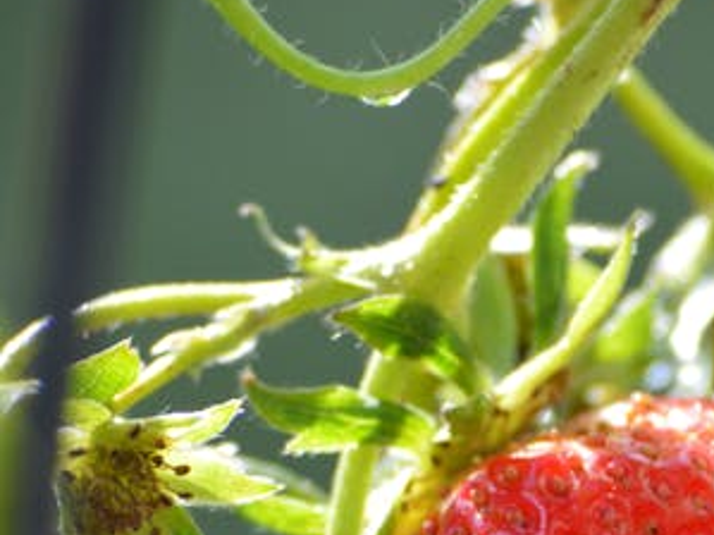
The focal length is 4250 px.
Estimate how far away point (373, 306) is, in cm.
24.3
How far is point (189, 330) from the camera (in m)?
0.237
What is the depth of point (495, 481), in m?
0.255
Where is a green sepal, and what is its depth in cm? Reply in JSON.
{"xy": [571, 337], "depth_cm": 25.7}
